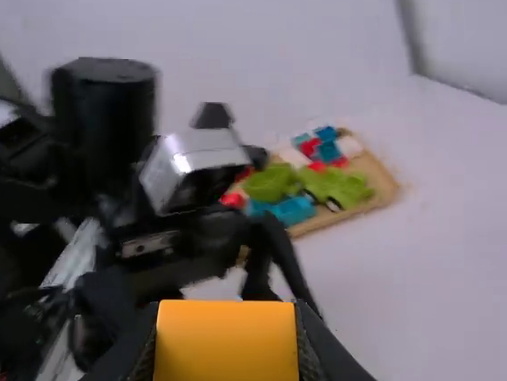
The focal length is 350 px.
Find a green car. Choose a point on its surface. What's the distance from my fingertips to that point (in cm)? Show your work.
Where the fingertips would meet: at (224, 320), depth ≈ 9.5 cm
Green car: at (339, 190), depth ≈ 45.7 cm
Forward = object depth − fingertip depth = 45.7 − 9.5 = 36.2 cm
Right of the fingertips ≈ 15.2 cm
Down from the fingertips ≈ -3.7 cm
Straight-line distance = √(forward² + right² + down²) = √(36.2² + 15.2² + (-3.7)²) = 39.4 cm
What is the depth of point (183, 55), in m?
0.734
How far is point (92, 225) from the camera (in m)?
0.749
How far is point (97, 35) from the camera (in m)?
0.713
